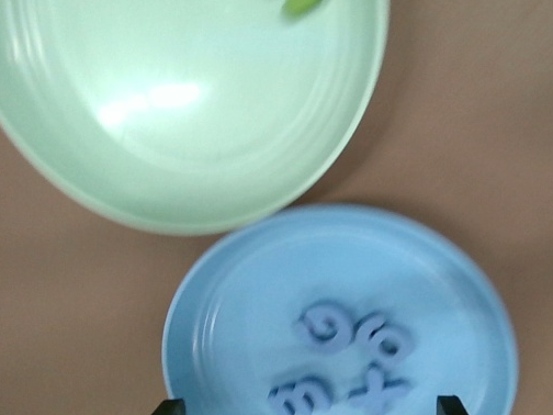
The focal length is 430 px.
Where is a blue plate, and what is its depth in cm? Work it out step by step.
Position in the image: (207, 313)
Edges: (162, 357), (517, 357)
Apparent size = 517 − 162 = 355 px
Actual size ≈ 19.6 cm
Distance from the camera = focal length × actual size ÷ apparent size = 430 × 19.6 ÷ 355 = 23.7 cm
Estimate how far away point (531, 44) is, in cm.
20.7
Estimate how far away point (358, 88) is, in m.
0.20
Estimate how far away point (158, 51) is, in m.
0.22
